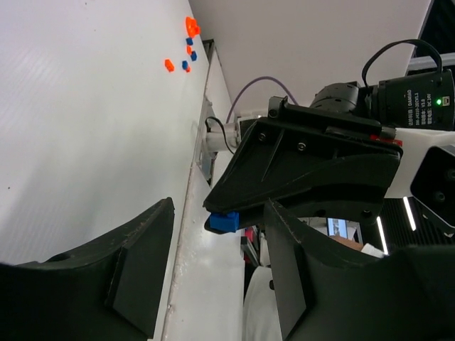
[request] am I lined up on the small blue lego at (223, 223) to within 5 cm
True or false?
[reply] true
